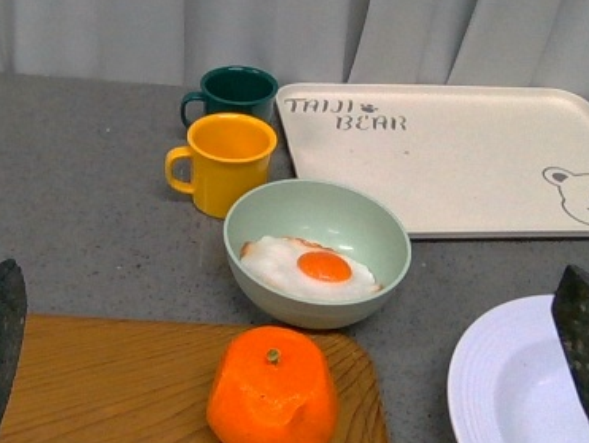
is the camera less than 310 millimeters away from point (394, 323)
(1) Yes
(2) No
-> (2) No
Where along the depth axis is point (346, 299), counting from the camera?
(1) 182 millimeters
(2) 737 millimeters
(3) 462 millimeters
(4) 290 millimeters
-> (3) 462 millimeters
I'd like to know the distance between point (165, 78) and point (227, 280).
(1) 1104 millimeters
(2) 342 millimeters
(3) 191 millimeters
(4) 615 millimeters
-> (2) 342 millimeters
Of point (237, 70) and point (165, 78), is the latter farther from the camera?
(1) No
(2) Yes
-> (2) Yes
